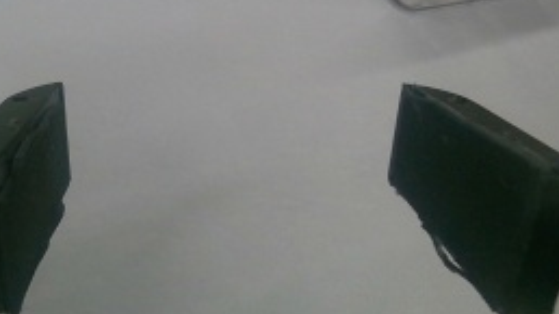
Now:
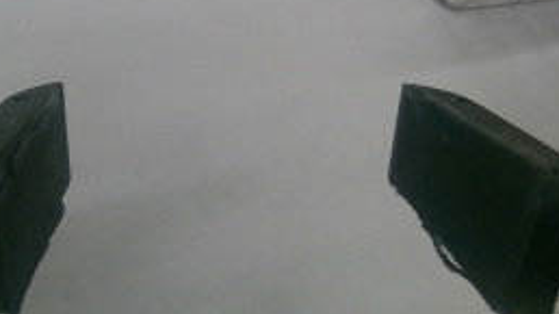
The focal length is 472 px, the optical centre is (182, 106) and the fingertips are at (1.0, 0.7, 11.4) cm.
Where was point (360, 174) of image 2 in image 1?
[345, 179]
